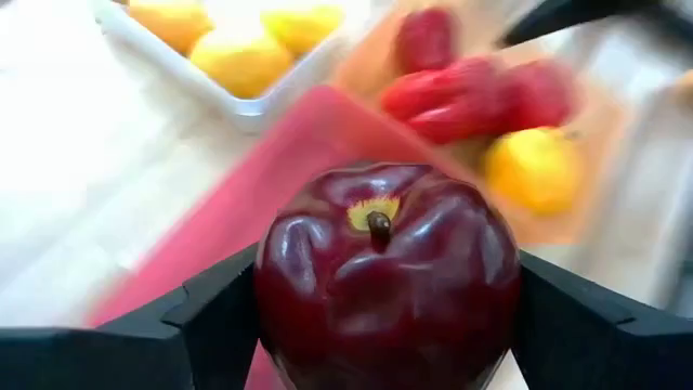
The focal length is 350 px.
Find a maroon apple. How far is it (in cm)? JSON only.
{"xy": [388, 265], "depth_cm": 7.0}
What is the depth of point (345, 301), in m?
0.07
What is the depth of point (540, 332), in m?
0.08
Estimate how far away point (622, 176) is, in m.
0.43
